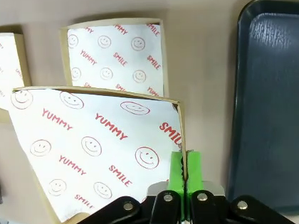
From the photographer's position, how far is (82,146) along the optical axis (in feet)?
0.53

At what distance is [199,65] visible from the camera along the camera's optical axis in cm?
31.5

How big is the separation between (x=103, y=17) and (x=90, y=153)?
202mm

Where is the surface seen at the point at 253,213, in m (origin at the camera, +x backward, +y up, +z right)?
(-0.088, -0.039, 0.038)

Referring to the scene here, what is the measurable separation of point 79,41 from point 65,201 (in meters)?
0.21

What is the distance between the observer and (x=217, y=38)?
295 millimetres

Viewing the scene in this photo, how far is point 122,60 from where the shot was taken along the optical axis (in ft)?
1.06

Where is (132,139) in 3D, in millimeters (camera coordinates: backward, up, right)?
(-153, -16, -10)

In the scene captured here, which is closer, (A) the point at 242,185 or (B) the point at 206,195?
(B) the point at 206,195

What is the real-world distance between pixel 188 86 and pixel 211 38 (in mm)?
70

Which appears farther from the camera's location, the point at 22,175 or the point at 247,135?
the point at 22,175

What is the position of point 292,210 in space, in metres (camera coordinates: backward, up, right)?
(-0.410, -0.192, 0.261)

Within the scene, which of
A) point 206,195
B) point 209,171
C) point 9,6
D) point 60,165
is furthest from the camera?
point 209,171

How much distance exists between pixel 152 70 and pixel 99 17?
0.10 meters

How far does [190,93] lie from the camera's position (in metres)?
0.34

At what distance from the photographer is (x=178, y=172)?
122 millimetres

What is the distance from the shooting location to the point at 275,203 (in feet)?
1.33

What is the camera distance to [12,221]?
59.1 cm

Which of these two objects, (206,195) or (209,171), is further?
(209,171)

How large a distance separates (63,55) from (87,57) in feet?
0.11

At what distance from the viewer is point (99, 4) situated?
29.3cm

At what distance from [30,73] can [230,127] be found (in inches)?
11.94

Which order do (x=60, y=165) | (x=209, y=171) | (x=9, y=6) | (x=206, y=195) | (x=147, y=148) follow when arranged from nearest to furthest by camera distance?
(x=206, y=195), (x=147, y=148), (x=60, y=165), (x=9, y=6), (x=209, y=171)
